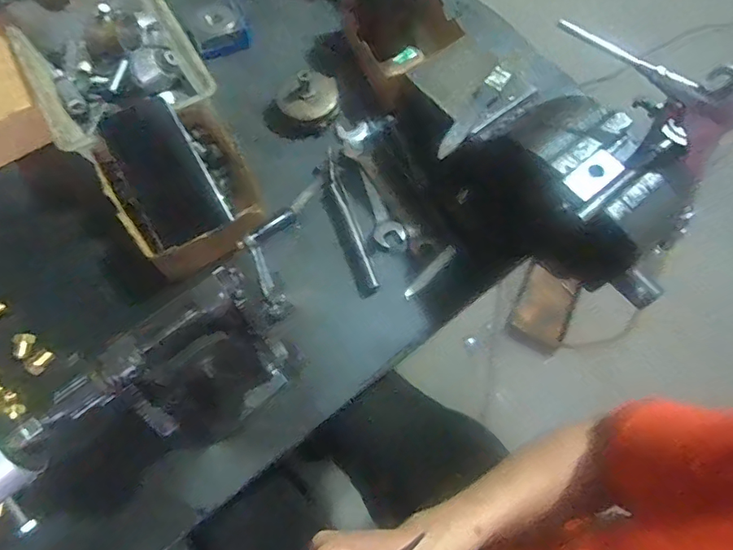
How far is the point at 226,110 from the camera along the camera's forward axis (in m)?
0.611

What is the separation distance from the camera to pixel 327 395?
0.473 meters

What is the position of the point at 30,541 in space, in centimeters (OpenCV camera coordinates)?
(-29.0, 23.0, 41.1)

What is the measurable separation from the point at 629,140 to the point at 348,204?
29.0 centimetres

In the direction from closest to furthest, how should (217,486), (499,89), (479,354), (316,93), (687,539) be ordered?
(687,539), (217,486), (499,89), (316,93), (479,354)

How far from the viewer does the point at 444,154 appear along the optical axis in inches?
17.84

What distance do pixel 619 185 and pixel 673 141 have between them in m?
0.074

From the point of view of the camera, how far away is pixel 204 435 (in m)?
0.438

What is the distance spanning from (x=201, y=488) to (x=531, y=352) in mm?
854

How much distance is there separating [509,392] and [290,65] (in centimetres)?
83.6

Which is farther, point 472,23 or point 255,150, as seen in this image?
point 472,23

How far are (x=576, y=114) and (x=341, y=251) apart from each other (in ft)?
0.870

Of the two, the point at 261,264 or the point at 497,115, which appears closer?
the point at 261,264

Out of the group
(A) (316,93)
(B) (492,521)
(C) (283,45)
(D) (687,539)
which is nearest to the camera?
(D) (687,539)

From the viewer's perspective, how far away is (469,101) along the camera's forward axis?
0.476m

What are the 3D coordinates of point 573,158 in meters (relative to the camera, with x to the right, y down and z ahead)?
(0.176, -0.099, 0.406)

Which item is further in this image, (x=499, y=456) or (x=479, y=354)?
(x=479, y=354)

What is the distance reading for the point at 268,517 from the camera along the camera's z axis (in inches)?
18.72

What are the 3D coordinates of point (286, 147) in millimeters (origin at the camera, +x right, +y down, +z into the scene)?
(-99, -157, 591)

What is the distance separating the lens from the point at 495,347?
3.672 ft

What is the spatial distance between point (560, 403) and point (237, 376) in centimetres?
85.0

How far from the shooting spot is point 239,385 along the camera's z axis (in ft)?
1.500

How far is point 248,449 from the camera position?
1.456ft
